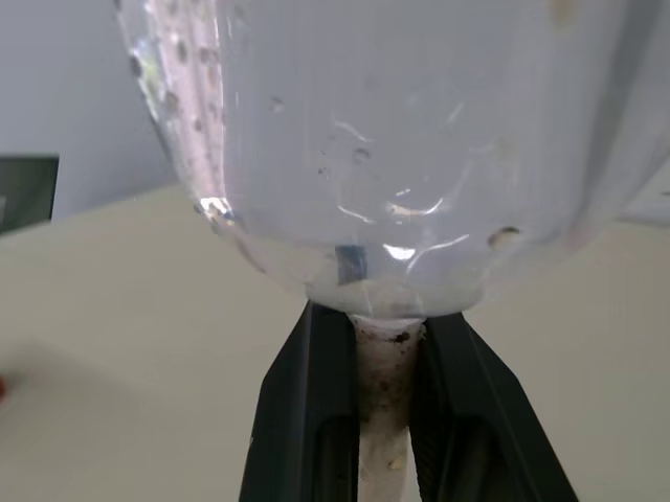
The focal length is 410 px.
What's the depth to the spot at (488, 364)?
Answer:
About 0.067 metres.
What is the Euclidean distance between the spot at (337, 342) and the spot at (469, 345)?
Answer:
About 0.022 metres.
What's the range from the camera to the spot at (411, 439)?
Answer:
About 0.078 metres.
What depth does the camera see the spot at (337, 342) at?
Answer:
About 0.067 metres.
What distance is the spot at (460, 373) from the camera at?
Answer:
About 0.064 metres.
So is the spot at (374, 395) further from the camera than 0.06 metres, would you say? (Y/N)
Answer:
Y.
